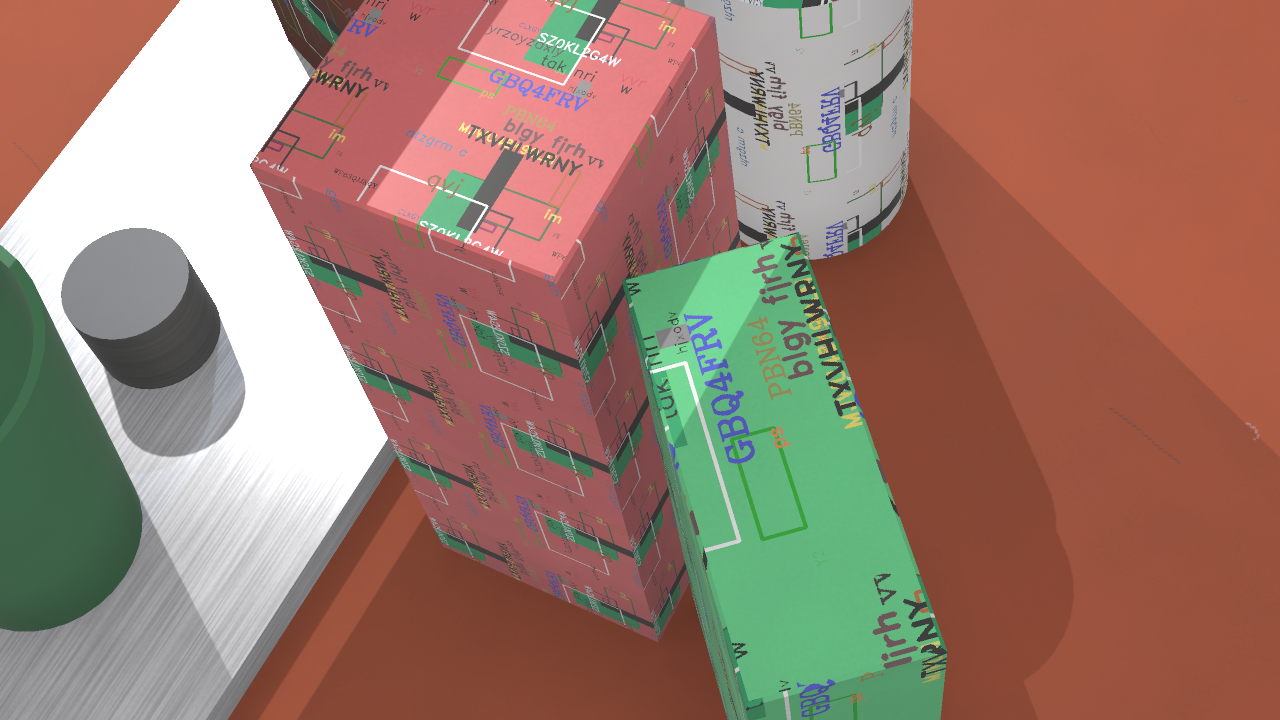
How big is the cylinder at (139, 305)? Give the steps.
True span ≈ 4.9 cm
Edges: (96, 240), (187, 377)
Span in the image = √((187 − 96)² + (377 − 240)²) = 164 px
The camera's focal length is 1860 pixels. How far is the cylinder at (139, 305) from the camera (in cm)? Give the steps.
Distance from the camera = focal length × true span / span in the image = 1860 × 4.9 / 164 = 55.6 cm
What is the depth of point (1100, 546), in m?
0.529
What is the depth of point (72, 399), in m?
0.481
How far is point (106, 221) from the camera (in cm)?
60.8
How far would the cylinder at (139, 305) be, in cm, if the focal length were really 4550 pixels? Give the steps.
Distance from the camera = focal length × true span / span in the image = 4550 × 4.9 / 164 = 135.9 cm
